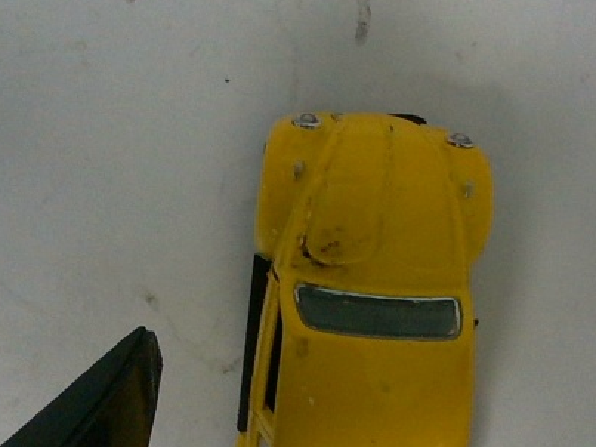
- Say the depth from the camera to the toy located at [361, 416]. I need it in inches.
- ~3.7 inches
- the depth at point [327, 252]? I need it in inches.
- ~3.9 inches
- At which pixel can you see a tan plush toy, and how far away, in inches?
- not in frame
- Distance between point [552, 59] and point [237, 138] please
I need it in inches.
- ~3.1 inches
